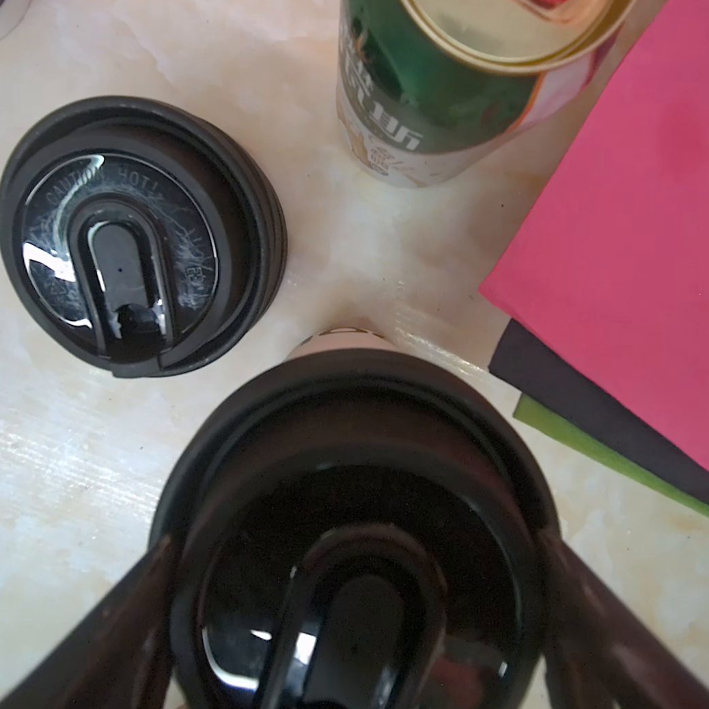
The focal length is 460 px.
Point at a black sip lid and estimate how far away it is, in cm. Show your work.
Position in the image: (141, 222)
Edge pixels: (50, 334), (222, 132)
Size in the image = √((222 - 50)² + (334 - 132)²) = 265 px
True size ≈ 8.2 cm
Distance from the camera = focal length × true size / size in the image = 460 × 8.2 / 265 = 14.2 cm
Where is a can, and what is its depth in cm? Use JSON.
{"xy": [488, 0], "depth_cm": 8.9}
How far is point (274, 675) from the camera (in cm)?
8.0
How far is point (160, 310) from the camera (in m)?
0.15
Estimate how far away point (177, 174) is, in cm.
13.7
